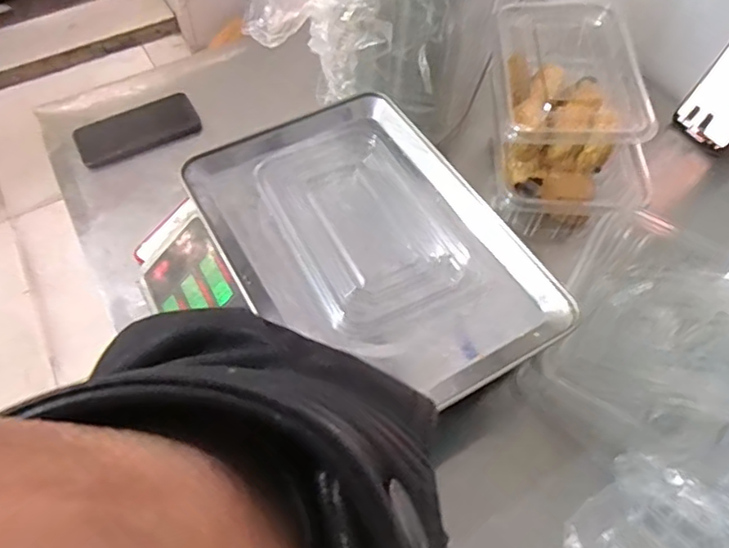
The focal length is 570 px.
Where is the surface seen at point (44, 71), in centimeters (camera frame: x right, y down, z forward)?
(-111.1, -70.3, 191.0)

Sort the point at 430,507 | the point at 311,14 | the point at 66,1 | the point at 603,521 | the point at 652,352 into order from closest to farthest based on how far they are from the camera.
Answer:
1. the point at 430,507
2. the point at 603,521
3. the point at 652,352
4. the point at 311,14
5. the point at 66,1

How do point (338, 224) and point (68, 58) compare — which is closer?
point (338, 224)

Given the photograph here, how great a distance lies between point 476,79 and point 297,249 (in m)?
0.356

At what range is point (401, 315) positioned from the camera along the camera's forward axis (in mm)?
489

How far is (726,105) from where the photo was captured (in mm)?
730

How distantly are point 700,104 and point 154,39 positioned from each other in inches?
73.45

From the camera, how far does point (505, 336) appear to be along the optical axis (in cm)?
48.1

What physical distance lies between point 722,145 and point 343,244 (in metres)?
0.530

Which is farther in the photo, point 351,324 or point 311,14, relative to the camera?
point 311,14

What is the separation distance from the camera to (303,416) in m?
0.083

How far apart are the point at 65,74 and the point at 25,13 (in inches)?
14.98

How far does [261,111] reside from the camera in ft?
2.544

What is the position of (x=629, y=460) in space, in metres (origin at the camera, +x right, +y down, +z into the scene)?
(0.218, 0.153, 0.494)

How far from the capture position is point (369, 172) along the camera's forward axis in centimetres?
57.2

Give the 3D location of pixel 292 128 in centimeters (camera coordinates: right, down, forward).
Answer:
(-7.5, -15.2, 58.6)

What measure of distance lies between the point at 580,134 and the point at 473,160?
247mm

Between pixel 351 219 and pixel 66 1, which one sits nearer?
pixel 351 219

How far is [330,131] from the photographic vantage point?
0.589m

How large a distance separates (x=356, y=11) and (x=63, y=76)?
179.9 centimetres

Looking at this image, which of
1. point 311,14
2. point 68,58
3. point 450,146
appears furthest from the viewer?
point 68,58

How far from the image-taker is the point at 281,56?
0.792m

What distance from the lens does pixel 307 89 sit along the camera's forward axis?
0.756m
